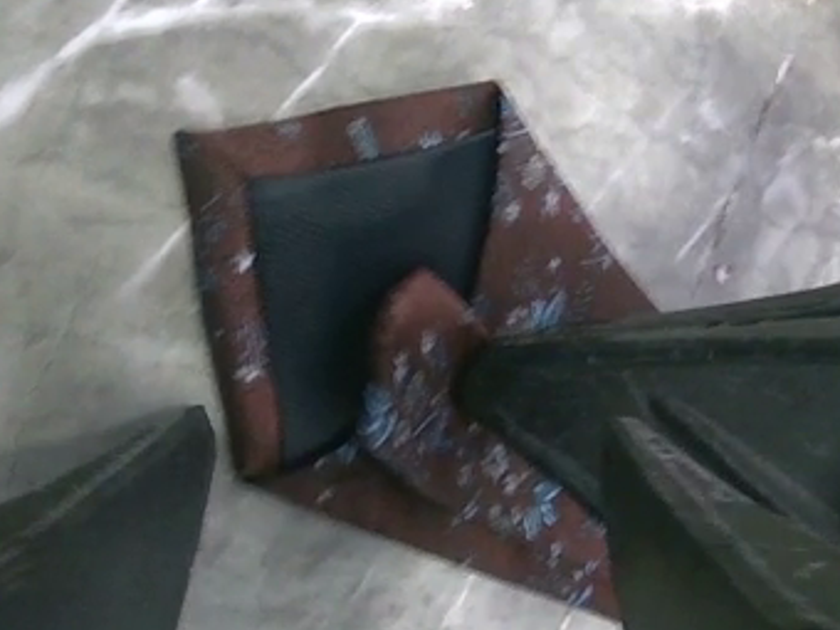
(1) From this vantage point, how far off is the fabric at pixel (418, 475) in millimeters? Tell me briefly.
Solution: About 182 mm.
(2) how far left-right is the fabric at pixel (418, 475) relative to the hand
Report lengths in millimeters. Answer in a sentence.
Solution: It comes to 3 mm right.
